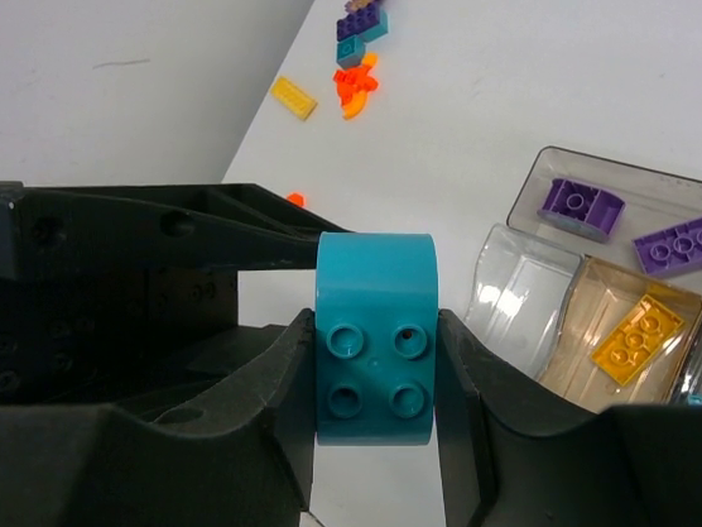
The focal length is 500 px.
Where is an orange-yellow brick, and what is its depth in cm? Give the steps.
Pixel: (636, 339)
Edge pixels: (606, 375), (667, 307)
Apparent size = √((667 - 606)² + (375 - 307)²) = 91 px
Physical size ≈ 6.6 cm
Depth = focal length × physical size / apparent size = 500 × 6.6 / 91 = 36.3 cm
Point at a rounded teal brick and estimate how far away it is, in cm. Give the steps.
Pixel: (373, 339)
Edge pixels: (376, 234), (376, 444)
Apparent size = 444 - 234 = 210 px
Physical size ≈ 5.6 cm
Depth = focal length × physical size / apparent size = 500 × 5.6 / 210 = 13.3 cm
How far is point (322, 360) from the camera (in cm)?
12.8
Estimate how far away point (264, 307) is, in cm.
60.8
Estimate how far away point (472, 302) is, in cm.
45.7
